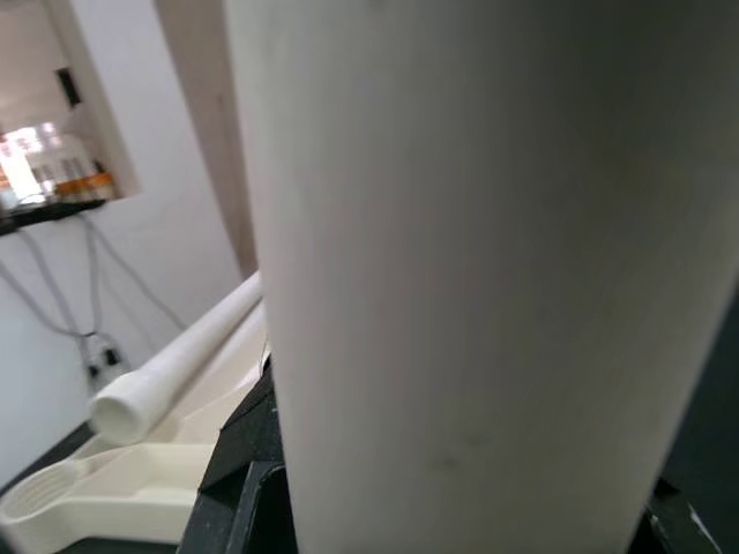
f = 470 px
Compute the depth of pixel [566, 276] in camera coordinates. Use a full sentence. Pixel [566, 276] sits 4.6 cm from the camera.
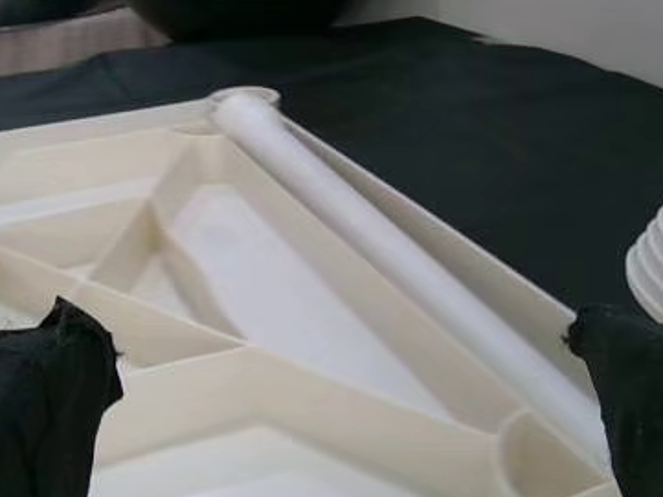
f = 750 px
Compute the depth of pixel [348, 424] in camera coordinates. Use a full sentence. Pixel [348, 424] sits 27.3 cm from the camera.
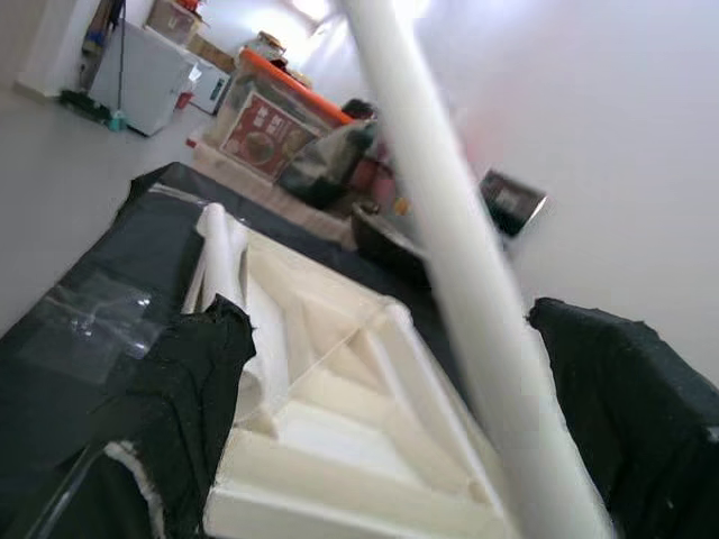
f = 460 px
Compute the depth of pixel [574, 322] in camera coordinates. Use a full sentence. Pixel [574, 322] sits 9.0 cm from the camera.
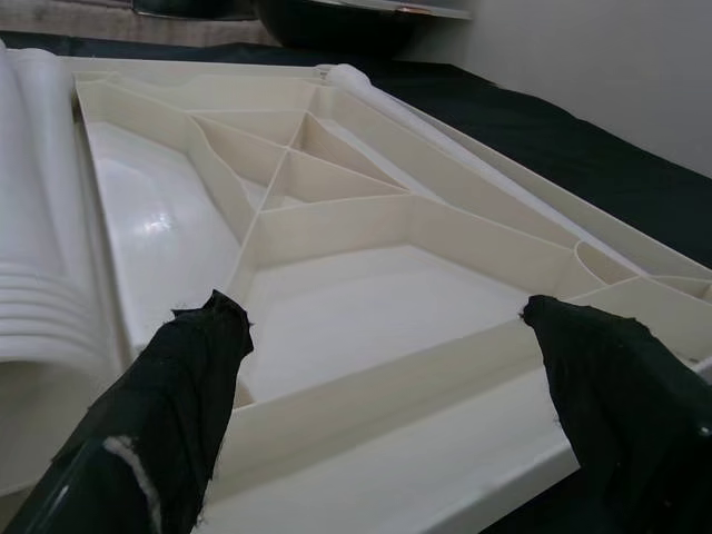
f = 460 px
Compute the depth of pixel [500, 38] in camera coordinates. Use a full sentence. Pixel [500, 38] sits 83.7 cm from the camera.
